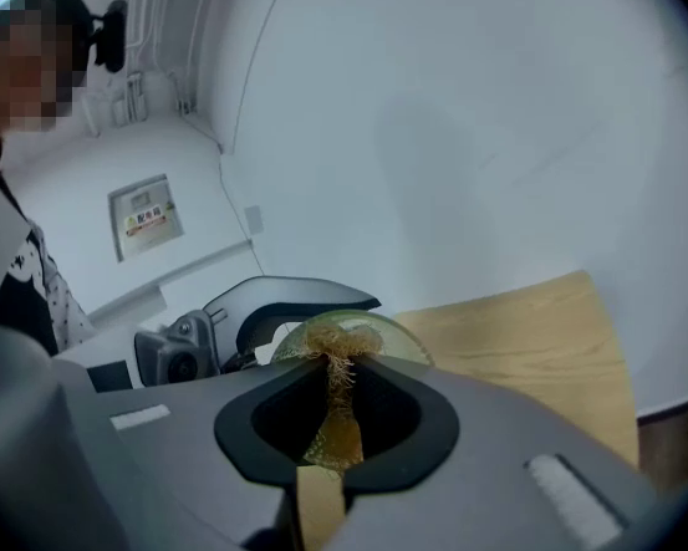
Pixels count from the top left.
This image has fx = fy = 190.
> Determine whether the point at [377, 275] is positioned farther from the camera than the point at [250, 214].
No
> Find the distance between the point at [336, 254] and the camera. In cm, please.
Approx. 77.7 cm
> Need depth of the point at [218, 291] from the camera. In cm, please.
Approx. 107.4 cm
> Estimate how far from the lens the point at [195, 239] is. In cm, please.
Approx. 101.7 cm
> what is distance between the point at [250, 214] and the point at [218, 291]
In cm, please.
Approx. 55.1 cm
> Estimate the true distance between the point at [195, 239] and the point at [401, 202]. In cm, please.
Approx. 124.3 cm
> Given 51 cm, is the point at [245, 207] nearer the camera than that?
No
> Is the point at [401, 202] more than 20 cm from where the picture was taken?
Yes
